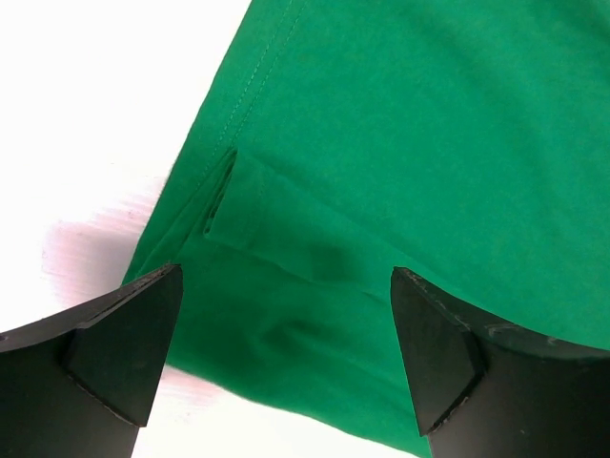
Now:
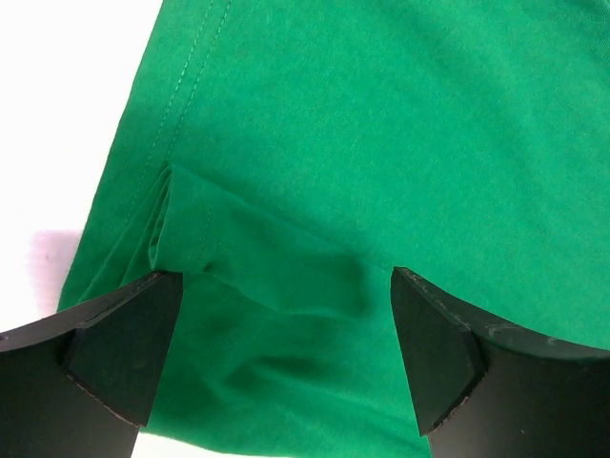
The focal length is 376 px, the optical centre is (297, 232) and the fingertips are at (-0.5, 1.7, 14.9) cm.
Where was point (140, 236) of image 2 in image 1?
[206, 202]
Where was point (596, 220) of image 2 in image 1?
[607, 231]
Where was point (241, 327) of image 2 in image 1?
[280, 292]
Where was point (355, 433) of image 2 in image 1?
[370, 400]
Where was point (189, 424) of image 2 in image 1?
[229, 372]
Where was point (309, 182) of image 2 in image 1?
[349, 171]
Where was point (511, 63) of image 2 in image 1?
[533, 82]
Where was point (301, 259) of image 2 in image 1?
[336, 237]
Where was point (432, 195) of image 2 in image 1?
[455, 193]
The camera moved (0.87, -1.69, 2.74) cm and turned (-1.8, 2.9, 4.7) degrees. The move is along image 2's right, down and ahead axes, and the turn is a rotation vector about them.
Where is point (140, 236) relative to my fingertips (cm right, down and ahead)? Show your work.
Same point in image 1: (206, 202)
Lens distortion: small
Corrected for the turn = (206, 202) rotated by (1.8, -2.9, -4.7) degrees = (183, 198)
Parallax in x = 183 − 140 = 43 px
Pixels from centre = 183 − 297 = -114 px
Depth = (focal length × move right − pixels from centre × move ahead) ÷ parallax = (376 × 0.87 − (-114) × 2.74) ÷ 43 = (327.12 − (-312.36)) ÷ 43 = 639.48 ÷ 43 = 14.9 cm
Right of the camera = (x − centre x) × depth ÷ focal length = (140 − 297) × 14.9 ÷ 376 = -6.2 cm
Down from the camera = (y − centre y) × depth ÷ focal length = (236 − 232) × 14.9 ÷ 376 = 0.2 cm
Offset = (right, down, depth) − fingertips = (-6.2, 0.2, 14.9) − (-0.5, 1.7, 14.9) = (-5.7, -1.5, 0.0) cm
Would the fingertips close on that exact spot? no
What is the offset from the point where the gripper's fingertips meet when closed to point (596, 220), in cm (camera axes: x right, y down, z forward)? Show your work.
Same point in image 1: (607, 231)
Lens distortion: small
Corrected for the turn = (607, 231) rotated by (1.8, -2.9, -4.7) degrees = (575, 196)
Parallax in y = 196 − 220 = -24 px
Pixels from centre = 196 − 232 = -36 px
Depth = (focal length × move down − pixels from centre × move ahead) ÷ parallax = (376 × (-1.69) − (-36) × 2.74) ÷ (-24) = (-635.44 − (-98.64)) ÷ (-24) = -536.8 ÷ (-24) = 22.4 cm
Right of the camera ≈ 18.1 cm
Down from the camera ≈ -0.7 cm
Offset = (right, down, depth) − fingertips = (18.1, -0.7, 22.4) − (-0.5, 1.7, 14.9) = (18.6, -2.4, 7.5) cm
Would the fingertips close on that exact spot? no
